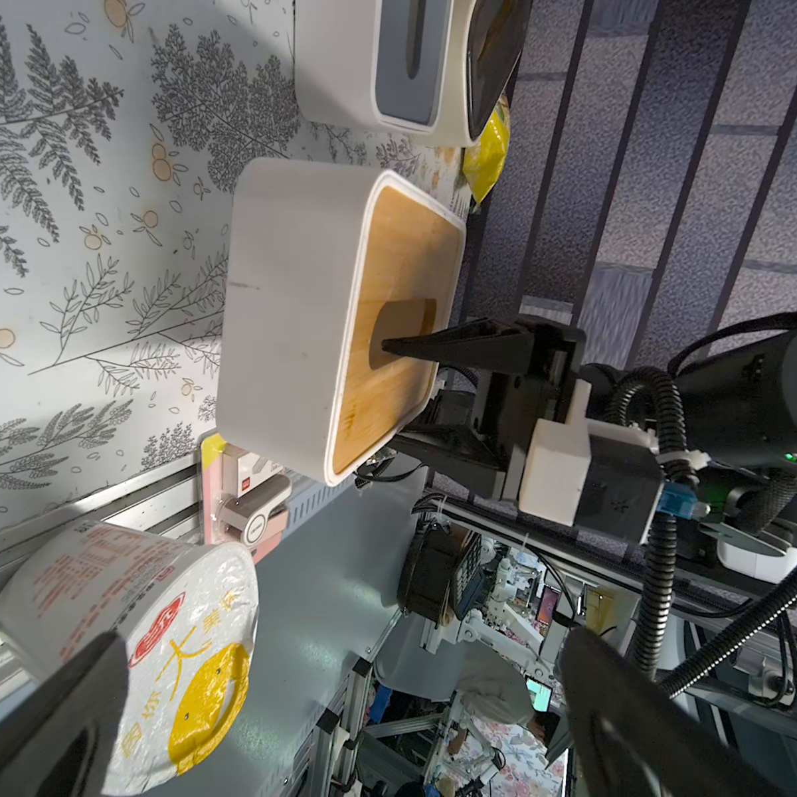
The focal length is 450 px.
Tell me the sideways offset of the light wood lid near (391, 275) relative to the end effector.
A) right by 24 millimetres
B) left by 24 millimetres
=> A) right by 24 millimetres
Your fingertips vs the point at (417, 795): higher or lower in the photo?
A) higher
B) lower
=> A) higher
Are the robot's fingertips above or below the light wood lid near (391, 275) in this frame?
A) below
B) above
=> A) below
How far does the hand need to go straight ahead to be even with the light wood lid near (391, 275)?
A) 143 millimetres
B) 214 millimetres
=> A) 143 millimetres
